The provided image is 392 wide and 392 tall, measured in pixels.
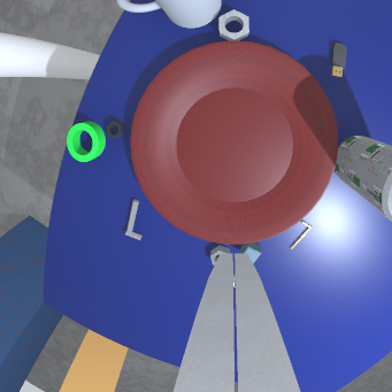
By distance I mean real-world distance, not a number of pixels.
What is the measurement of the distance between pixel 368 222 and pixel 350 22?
0.277 meters

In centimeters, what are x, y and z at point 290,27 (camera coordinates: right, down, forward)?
(10.1, -19.4, 22.9)

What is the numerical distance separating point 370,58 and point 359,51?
0.060 feet

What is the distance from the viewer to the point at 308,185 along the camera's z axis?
281mm

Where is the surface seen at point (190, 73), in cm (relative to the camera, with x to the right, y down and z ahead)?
(-0.9, -13.3, 25.2)

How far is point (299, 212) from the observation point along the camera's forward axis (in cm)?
29.0

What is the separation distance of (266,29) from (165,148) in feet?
0.602

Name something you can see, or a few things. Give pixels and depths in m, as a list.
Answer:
- plate [233, 143]: 0.285 m
- block [252, 251]: 0.316 m
- hex key [302, 234]: 0.319 m
- can [386, 177]: 0.166 m
- nut [233, 17]: 0.226 m
- mug [180, 5]: 0.174 m

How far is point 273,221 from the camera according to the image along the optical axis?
0.993ft

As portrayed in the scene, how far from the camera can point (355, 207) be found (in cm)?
29.7

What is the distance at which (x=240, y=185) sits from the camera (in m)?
0.303

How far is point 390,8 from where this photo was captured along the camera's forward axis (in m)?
0.189

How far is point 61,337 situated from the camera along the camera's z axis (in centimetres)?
174.2

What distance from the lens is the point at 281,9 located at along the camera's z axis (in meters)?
0.222

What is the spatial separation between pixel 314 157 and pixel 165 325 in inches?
14.89
